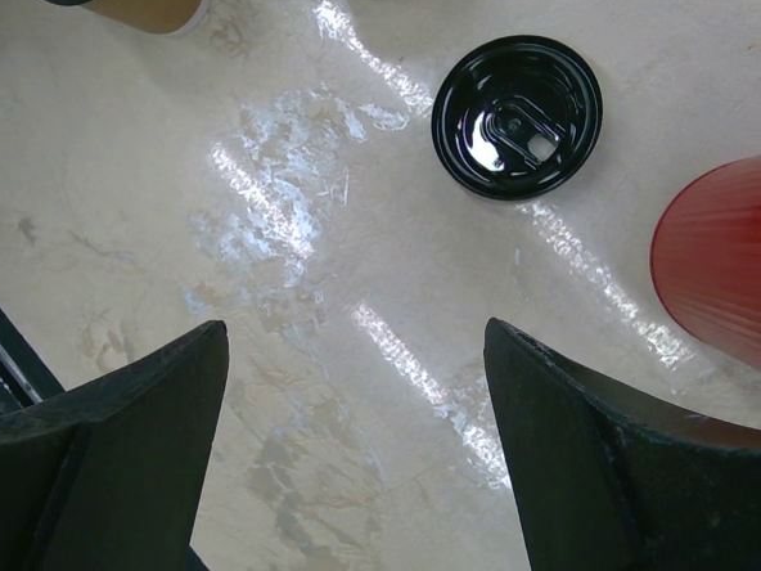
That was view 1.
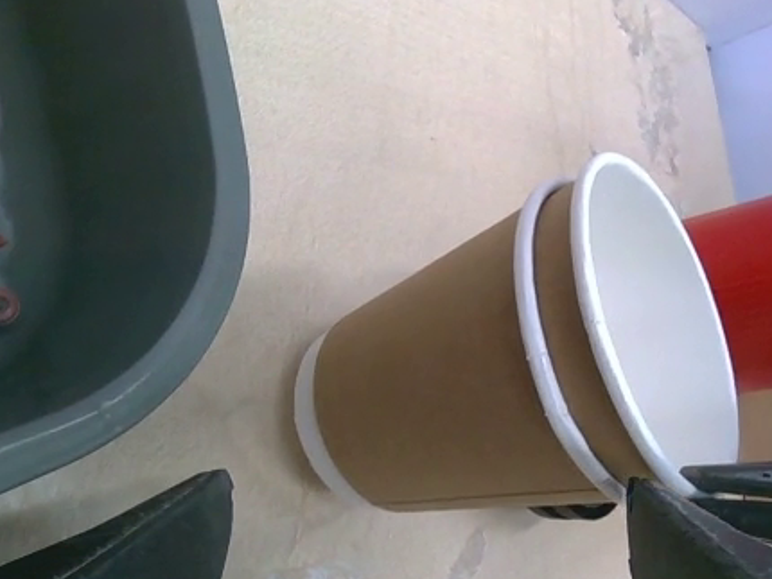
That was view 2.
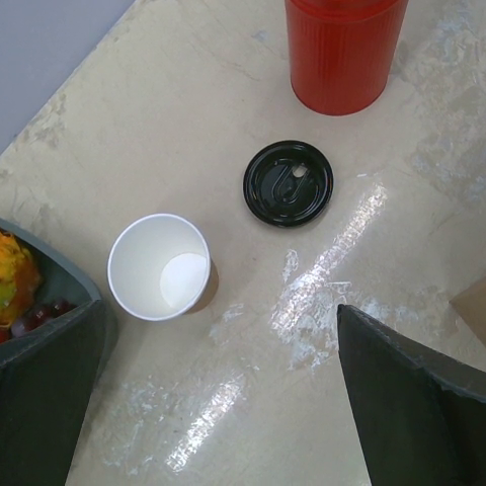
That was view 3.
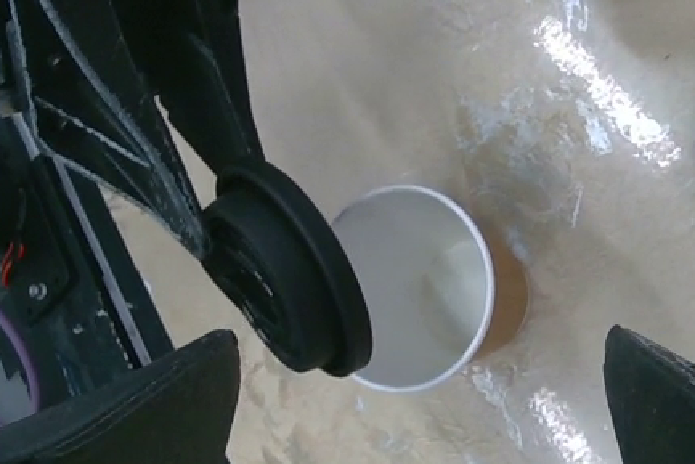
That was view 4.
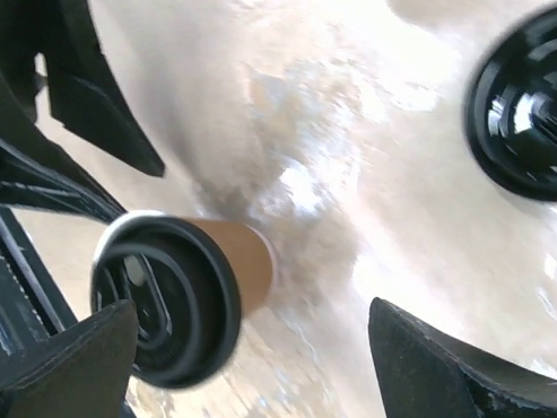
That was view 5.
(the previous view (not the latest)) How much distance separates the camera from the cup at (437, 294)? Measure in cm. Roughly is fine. 36
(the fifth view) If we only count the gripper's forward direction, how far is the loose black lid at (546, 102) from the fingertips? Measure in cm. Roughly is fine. 11
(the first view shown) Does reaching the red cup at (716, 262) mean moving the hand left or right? right
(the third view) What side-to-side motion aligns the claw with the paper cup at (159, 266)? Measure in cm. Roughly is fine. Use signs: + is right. -7
